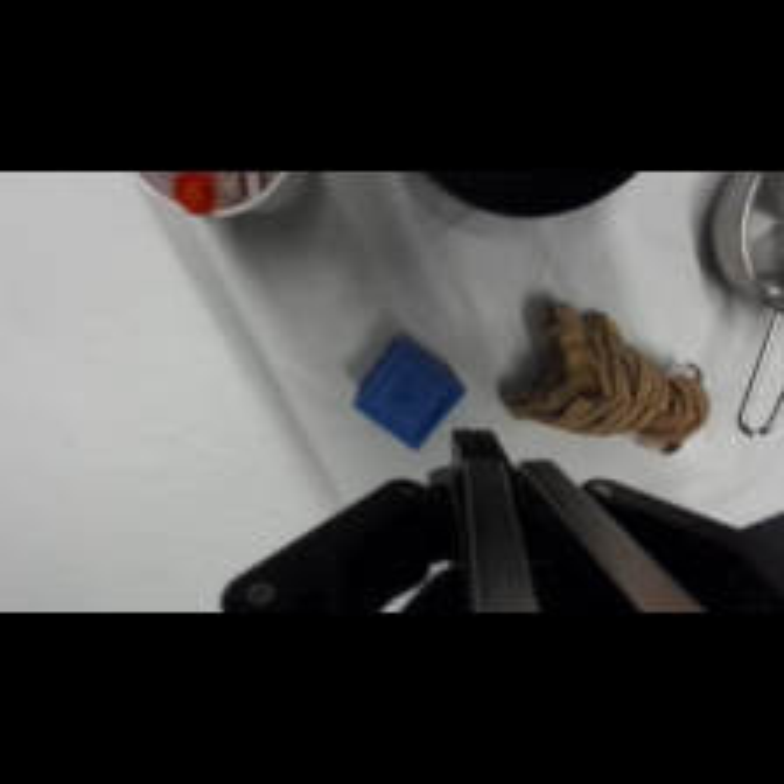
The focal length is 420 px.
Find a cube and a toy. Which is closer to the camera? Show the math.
Cube: pixel (411, 390), depth: about 28.3 cm
Toy: pixel (603, 383), depth: about 25.7 cm
Compare the depths: 25.7 < 28.3
Closer to the camera: toy
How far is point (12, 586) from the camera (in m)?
0.374
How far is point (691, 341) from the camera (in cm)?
32.7
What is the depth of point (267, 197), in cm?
21.6
